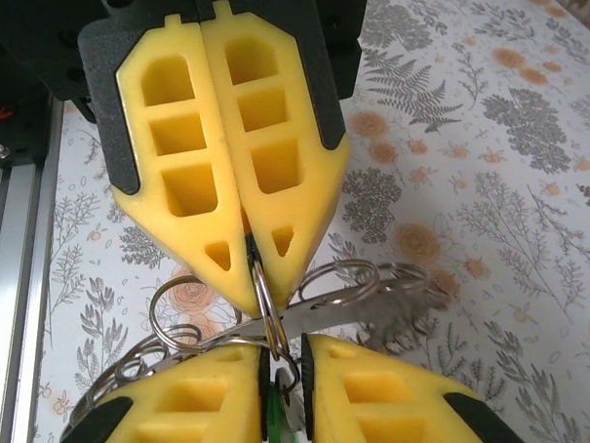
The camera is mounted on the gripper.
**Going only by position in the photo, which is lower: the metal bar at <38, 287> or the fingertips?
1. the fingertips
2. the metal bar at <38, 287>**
1

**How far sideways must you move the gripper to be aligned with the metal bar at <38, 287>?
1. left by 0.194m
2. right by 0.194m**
1

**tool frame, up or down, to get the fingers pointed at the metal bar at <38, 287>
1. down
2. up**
1

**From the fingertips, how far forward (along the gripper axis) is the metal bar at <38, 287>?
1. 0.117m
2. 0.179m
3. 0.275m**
2

